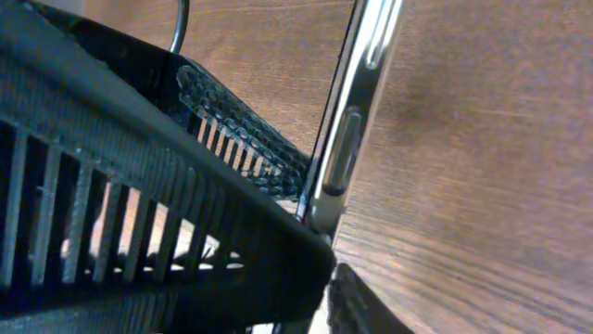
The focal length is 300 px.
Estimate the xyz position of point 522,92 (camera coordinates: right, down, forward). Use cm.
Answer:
(10.5, -3.4, 13.7)

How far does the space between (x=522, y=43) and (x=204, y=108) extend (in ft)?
0.489

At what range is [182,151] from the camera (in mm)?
49

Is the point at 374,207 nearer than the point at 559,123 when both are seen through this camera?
No

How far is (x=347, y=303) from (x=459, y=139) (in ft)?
0.368

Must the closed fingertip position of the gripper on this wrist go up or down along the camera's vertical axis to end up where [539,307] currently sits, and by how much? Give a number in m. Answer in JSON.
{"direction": "down", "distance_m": 0.024}

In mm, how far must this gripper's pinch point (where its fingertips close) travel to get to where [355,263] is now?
90

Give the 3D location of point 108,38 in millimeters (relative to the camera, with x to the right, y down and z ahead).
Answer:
(-57, -40, 93)

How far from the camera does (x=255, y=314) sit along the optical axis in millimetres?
59

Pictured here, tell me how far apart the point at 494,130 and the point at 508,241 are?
0.168ft

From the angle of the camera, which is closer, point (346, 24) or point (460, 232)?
point (460, 232)

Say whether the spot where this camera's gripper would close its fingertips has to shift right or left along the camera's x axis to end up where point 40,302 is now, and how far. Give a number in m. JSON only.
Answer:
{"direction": "left", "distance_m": 0.043}

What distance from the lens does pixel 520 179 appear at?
133 mm

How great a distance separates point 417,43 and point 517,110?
2.53 inches

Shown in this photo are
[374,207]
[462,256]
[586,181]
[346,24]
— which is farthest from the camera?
[346,24]

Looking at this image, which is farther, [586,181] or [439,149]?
[439,149]

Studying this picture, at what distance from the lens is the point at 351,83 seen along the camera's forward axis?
0.062 metres

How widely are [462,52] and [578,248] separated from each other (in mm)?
101

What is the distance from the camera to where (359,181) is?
18.0 cm

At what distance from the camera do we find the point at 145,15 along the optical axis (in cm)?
40.4

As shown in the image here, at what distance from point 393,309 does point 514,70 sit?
0.132 meters

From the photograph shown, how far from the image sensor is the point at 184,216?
5.1cm

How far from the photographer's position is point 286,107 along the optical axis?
0.733 ft

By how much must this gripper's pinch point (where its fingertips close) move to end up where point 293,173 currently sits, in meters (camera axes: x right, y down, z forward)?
(0.000, -0.031, 0.035)

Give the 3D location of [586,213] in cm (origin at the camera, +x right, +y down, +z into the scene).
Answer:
(11.6, 1.9, 11.9)

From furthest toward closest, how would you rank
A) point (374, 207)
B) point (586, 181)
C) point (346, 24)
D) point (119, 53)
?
1. point (346, 24)
2. point (374, 207)
3. point (586, 181)
4. point (119, 53)

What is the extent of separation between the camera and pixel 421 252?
6.04 inches
